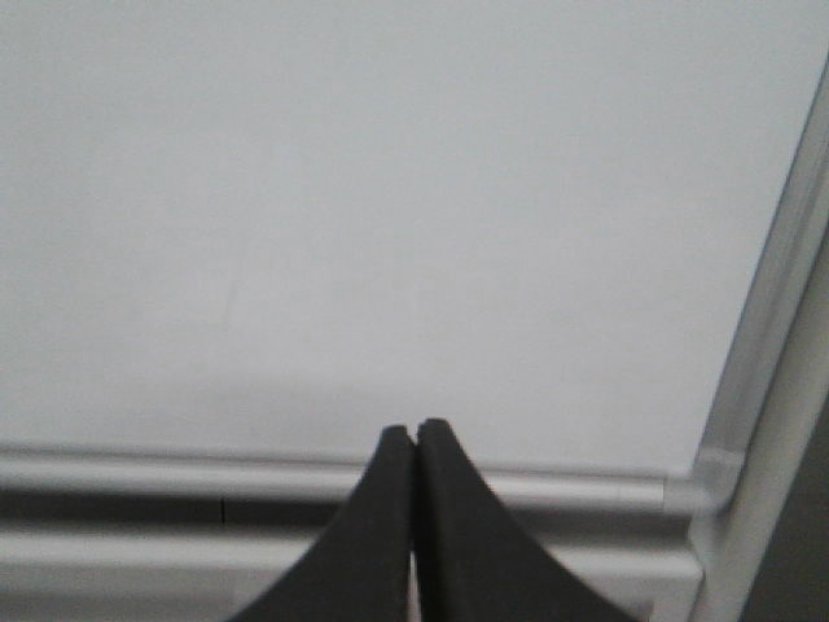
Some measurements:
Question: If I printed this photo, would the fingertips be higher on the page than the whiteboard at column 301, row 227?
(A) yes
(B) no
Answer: (B) no

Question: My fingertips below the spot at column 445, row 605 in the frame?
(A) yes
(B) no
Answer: (B) no

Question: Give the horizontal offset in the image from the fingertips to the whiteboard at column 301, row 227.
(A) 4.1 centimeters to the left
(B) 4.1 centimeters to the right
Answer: (A) 4.1 centimeters to the left

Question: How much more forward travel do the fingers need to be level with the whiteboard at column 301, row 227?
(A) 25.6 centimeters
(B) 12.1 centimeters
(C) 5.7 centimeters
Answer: (B) 12.1 centimeters

